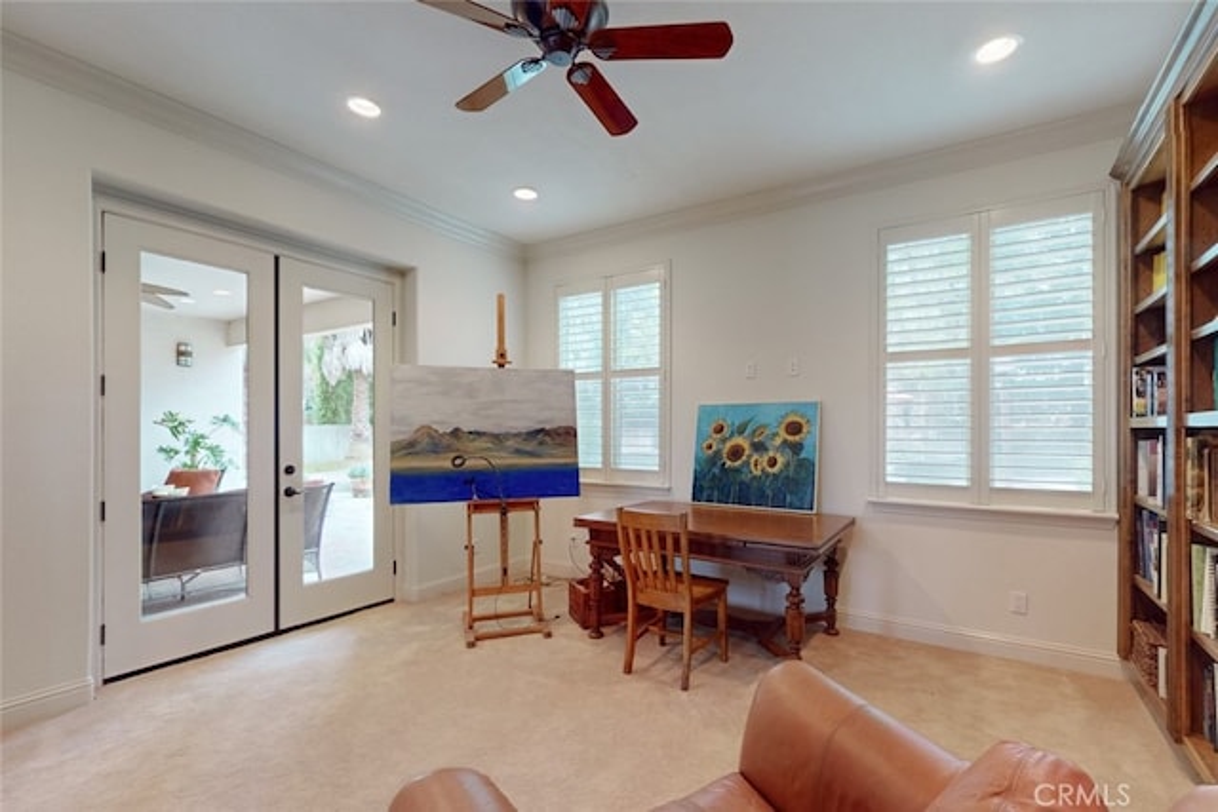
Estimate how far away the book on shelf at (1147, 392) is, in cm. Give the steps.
Edges: (1149, 366), (1149, 417)
Physical size ≈ 23.7 cm
Apparent size = 417 - 366 = 51 px
Focal length ≈ 560 px
Distance from the camera = focal length * physical size / apparent size = 560 * 23.7 / 51 = 260.2 cm
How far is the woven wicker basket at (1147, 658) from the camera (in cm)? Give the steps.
Edges: (1159, 625), (1158, 696)
Physical size ≈ 32.5 cm
Apparent size = sqrt((1159 - 1158)^2 + (696 - 625)^2) = 71 px
Distance from the camera = focal length * physical size / apparent size = 560 * 32.5 / 71 = 256.3 cm
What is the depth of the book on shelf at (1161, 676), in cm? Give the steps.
Edges: (1162, 646), (1162, 698)
Physical size ≈ 22.5 cm
Apparent size = 698 - 646 = 52 px
Distance from the camera = focal length * physical size / apparent size = 560 * 22.5 / 52 = 242.3 cm
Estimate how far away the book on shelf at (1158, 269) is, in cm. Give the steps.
Edges: (1159, 252), (1159, 291)
Physical size ≈ 18.8 cm
Apparent size = 291 - 252 = 39 px
Distance from the camera = focal length * physical size / apparent size = 560 * 18.8 / 39 = 269.9 cm
